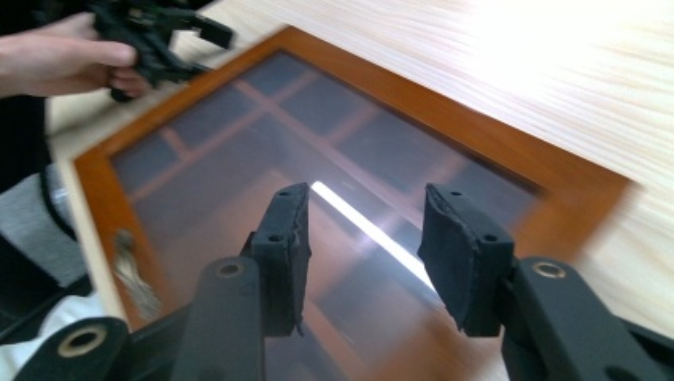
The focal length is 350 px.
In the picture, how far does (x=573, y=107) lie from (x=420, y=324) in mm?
192

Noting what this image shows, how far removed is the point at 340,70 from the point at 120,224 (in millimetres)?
230

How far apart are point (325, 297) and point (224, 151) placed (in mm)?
162

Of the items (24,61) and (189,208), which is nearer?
(189,208)

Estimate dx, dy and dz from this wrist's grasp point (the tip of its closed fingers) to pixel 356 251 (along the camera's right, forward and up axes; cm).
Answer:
(0.4, 10.0, -3.1)

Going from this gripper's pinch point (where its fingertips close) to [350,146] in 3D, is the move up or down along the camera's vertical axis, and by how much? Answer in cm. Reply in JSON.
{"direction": "up", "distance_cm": 4.0}

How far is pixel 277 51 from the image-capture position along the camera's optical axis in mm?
373

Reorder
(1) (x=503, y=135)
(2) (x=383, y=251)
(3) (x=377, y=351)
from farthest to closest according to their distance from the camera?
(1) (x=503, y=135)
(2) (x=383, y=251)
(3) (x=377, y=351)

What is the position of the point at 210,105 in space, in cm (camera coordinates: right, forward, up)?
(-12.5, 34.1, 8.4)

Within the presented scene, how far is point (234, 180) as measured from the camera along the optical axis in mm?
273

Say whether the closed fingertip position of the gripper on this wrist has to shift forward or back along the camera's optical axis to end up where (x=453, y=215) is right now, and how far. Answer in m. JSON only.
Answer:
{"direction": "back", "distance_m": 0.026}

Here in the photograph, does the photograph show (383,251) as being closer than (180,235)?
Yes

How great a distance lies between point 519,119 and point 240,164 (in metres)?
0.215

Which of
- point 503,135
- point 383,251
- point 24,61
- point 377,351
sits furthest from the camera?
point 24,61

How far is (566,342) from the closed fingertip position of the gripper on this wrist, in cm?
6.9

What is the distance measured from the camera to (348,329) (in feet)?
0.606

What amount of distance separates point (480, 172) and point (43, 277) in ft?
1.949

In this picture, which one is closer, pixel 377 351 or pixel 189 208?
pixel 377 351

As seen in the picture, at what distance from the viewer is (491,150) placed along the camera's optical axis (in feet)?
0.764

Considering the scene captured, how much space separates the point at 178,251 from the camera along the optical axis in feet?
0.793

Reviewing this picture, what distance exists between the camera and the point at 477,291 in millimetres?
76

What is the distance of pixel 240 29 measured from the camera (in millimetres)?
440

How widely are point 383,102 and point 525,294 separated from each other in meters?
0.241

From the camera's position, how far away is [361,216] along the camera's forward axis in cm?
22.6

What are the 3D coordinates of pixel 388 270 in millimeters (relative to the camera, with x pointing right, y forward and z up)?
(30, 199, -47)

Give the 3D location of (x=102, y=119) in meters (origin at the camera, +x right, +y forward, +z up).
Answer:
(-0.262, 0.384, 0.079)

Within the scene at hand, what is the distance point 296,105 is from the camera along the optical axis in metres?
0.310
